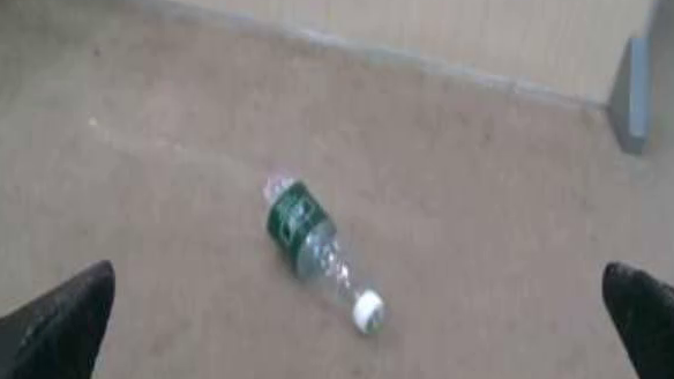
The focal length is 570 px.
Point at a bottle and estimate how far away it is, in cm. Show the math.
Pixel: (299, 224)
Edges: (295, 272), (339, 244)
Apparent span = sqrt((339 - 295)^2 + (272 - 244)^2) = 52 px
Real span: about 5.3 cm
Distance = focal length * real span / apparent span = 570 * 5.3 / 52 = 58.1 cm
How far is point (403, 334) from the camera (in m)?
0.58
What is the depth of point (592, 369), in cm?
58.4
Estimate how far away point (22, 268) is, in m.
0.58
